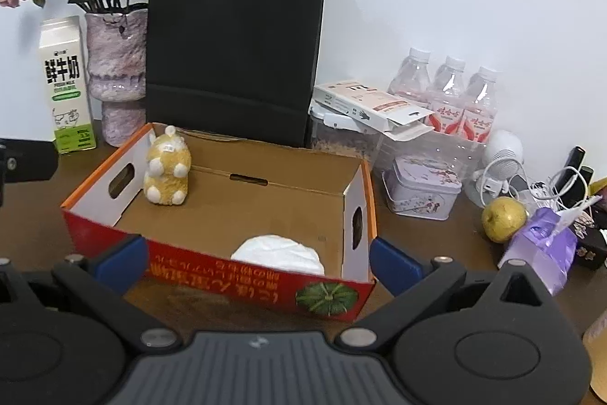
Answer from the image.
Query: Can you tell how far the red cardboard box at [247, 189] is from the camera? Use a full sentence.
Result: The distance between the camera and the red cardboard box at [247, 189] comes out to 0.498m.
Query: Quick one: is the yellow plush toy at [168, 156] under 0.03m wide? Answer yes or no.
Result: no
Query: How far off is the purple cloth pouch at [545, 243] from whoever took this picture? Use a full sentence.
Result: Along the camera's viewing axis, the purple cloth pouch at [545, 243] is 0.312m out.
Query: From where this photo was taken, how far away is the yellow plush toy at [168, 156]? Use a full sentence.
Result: The camera sees the yellow plush toy at [168, 156] at a depth of 0.395m.
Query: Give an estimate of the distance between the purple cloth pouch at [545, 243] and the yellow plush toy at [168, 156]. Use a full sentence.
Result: The estimated distance from the yellow plush toy at [168, 156] to the purple cloth pouch at [545, 243] is 0.497m.
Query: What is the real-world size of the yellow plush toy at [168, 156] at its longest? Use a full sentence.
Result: At its longest, the yellow plush toy at [168, 156] measures roughly 0.102m.
